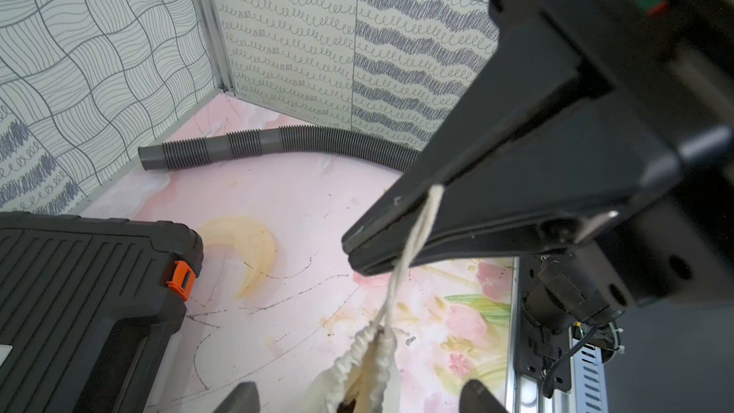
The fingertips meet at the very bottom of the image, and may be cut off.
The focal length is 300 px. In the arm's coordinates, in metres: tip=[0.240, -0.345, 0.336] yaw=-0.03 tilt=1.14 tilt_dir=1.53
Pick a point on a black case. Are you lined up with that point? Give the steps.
Black case: at (54, 286)
Spot straight below the gripper: (357, 411)
Offset right in the picture ≈ -0.352 m
Offset up in the picture ≈ 0.149 m
Picture right, in the arm's axes = (cos(yaw), sin(yaw)) = (cos(-0.03), sin(-0.03)) = (1.000, -0.030)
Picture up, in the arm's axes = (-sin(yaw), cos(yaw)) = (0.030, 1.000)
Move = offset right · picture right + offset up · picture up = -0.352 · (1.000, -0.030) + 0.149 · (0.030, 1.000) = (-0.348, 0.160) m
Target = tip + move = (0.240, -0.345) + (-0.348, 0.160) = (-0.108, -0.185) m
Length of the move = √((-0.348)² + 0.160²) = 0.383 m
Lined up (within 0.02 m)? 0.383 ≥ 0.02, so no
